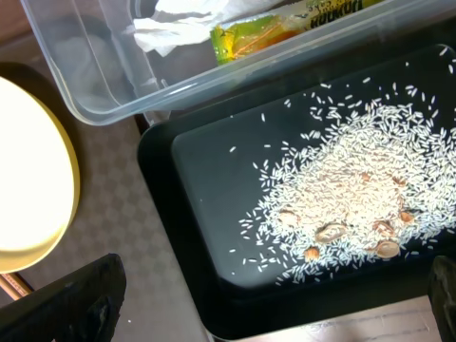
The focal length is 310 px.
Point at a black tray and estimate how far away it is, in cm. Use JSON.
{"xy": [244, 310], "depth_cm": 28.5}
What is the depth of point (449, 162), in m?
0.25
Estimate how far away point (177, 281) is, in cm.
29.3
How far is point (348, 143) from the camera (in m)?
0.26
